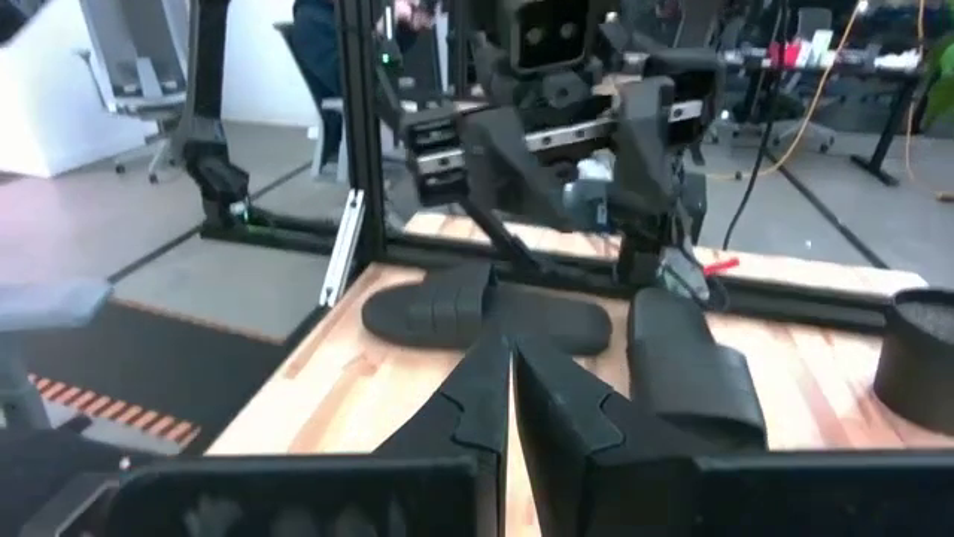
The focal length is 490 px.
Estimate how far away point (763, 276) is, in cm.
65.3
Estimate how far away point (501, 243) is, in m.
0.63
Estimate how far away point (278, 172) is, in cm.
348.4
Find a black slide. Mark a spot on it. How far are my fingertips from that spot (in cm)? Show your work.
Where the fingertips would meet: pixel (520, 348), depth ~ 10.9 cm
Black slide: pixel (433, 313), depth ~ 50.7 cm
Forward = object depth - fingertip depth = 50.7 - 10.9 = 39.8 cm
Right of the fingertips ~ -5.3 cm
Down from the fingertips ~ 3.2 cm
Straight-line distance = sqrt(forward**2 + right**2 + down**2) = sqrt(39.8**2 + (-5.3)**2 + 3.2**2) = 40.3 cm
